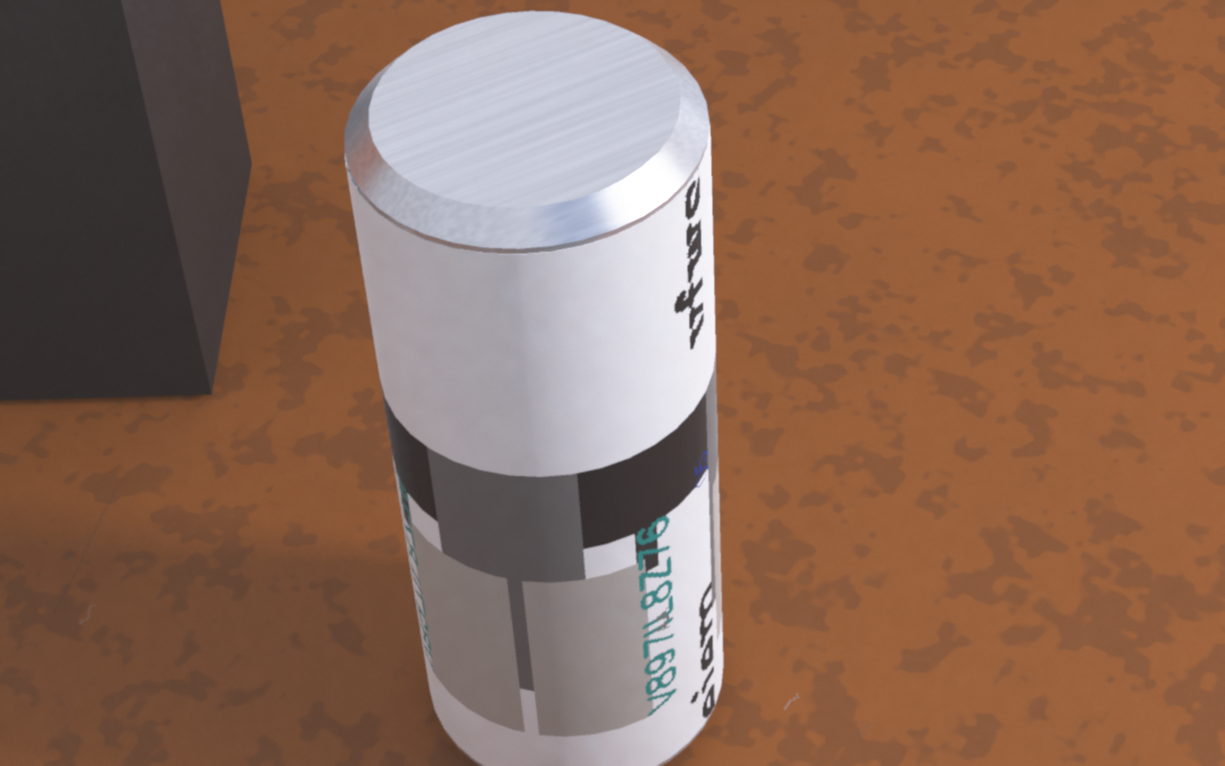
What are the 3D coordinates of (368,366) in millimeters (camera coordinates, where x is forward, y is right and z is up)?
(509, -50, 3)

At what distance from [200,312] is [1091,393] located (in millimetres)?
180

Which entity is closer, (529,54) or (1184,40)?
(529,54)

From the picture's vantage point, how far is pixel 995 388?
1.627 feet

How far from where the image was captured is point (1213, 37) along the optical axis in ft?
1.883

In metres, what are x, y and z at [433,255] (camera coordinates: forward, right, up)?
(0.342, -0.025, 0.018)

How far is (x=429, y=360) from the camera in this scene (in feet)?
1.179

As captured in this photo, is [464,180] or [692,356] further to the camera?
[692,356]

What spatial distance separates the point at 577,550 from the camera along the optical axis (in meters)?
0.382

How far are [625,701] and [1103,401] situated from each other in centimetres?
13.5

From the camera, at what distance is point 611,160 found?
343mm

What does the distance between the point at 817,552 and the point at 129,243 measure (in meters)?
0.145

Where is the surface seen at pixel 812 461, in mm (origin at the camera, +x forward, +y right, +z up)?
(484, 40, -16)

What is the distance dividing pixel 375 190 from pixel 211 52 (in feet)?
0.584

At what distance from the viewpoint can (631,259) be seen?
1.131ft

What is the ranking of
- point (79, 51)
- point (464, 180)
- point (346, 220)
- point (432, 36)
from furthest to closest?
point (346, 220) → point (79, 51) → point (432, 36) → point (464, 180)

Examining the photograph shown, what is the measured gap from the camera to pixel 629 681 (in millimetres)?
408

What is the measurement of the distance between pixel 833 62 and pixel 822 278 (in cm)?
7.4

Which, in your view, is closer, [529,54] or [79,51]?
[529,54]

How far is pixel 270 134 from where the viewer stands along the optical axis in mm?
565

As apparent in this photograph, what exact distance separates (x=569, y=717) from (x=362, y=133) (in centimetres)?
11.3

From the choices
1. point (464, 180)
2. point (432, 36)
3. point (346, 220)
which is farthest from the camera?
point (346, 220)

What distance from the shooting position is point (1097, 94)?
56.1cm
